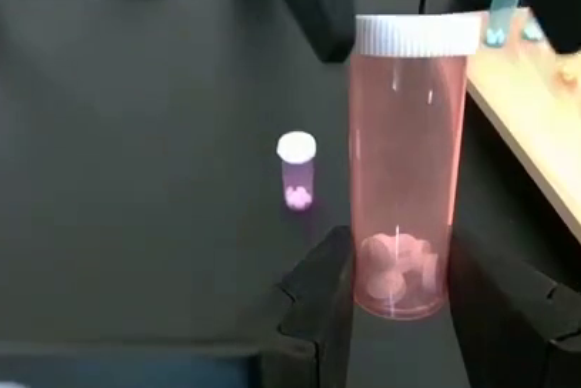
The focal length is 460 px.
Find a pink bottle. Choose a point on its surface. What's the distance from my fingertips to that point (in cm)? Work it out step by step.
Where the fingertips would meet: at (397, 242), depth ≈ 10.9 cm
Pink bottle: at (409, 60), depth ≈ 8.3 cm
Ahead = object depth − fingertip depth = 8.3 − 10.9 = -2.6 cm
Right of the fingertips ≈ 0.0 cm
Down from the fingertips ≈ -3.7 cm
Straight-line distance = √(ahead² + right² + down²) = √((-2.6)² + 0.0² + (-3.7)²) = 4.5 cm
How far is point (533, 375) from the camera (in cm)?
6.2
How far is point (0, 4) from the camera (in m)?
0.552
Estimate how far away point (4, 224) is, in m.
0.336
